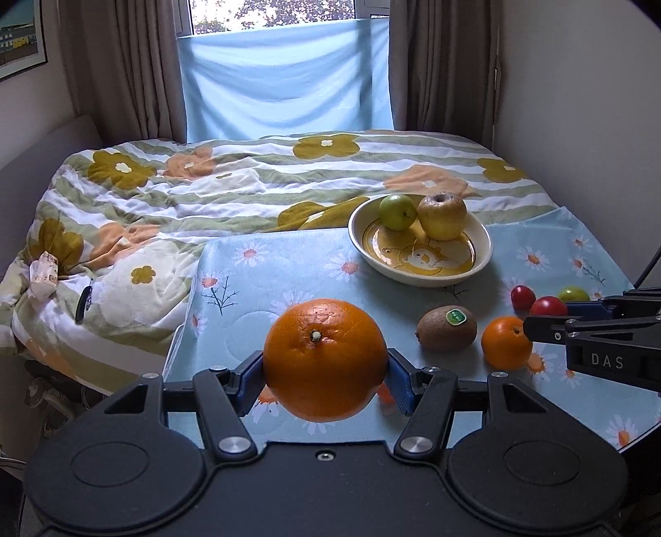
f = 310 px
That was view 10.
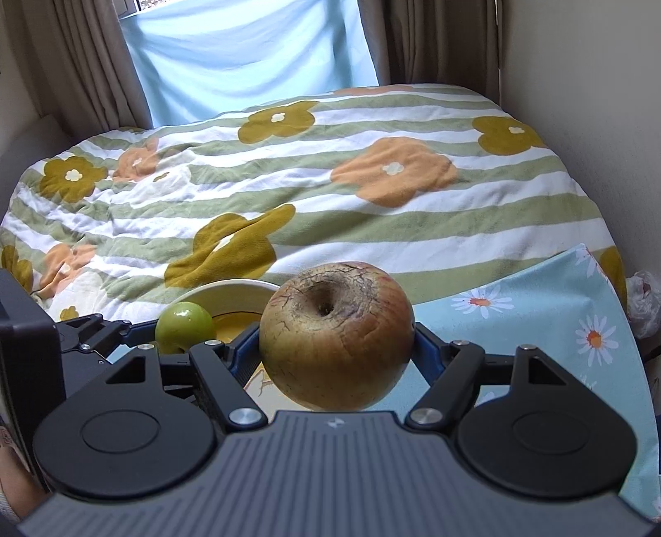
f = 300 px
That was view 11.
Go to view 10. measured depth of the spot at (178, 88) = 124 cm
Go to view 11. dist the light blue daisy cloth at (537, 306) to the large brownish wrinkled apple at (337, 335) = 24 cm
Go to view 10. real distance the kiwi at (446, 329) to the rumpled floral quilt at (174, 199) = 102 cm
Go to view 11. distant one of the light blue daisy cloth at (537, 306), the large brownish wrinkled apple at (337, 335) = The light blue daisy cloth
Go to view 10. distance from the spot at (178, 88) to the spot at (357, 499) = 178 cm
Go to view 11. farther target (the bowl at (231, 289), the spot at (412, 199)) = The spot at (412, 199)
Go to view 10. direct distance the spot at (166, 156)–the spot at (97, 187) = 42 cm
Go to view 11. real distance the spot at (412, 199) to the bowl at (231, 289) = 46 cm
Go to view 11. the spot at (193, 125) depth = 104 cm
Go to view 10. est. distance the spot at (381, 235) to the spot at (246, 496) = 42 cm
